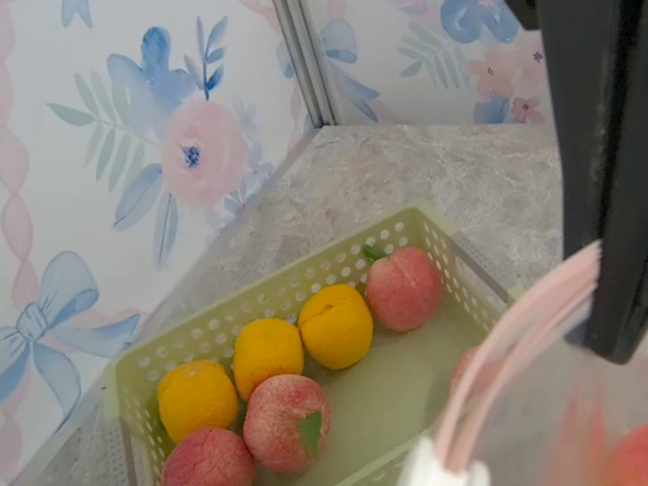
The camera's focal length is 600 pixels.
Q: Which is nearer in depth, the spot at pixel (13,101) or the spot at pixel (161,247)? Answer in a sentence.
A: The spot at pixel (13,101) is closer.
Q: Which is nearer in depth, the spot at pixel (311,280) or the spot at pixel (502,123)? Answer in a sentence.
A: The spot at pixel (311,280) is closer.
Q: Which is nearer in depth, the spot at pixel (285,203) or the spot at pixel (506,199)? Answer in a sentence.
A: The spot at pixel (506,199) is closer.
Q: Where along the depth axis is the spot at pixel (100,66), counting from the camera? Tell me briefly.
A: Close to 0.632 meters.
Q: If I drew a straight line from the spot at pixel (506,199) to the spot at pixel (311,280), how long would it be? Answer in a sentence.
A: My estimate is 0.245 meters.
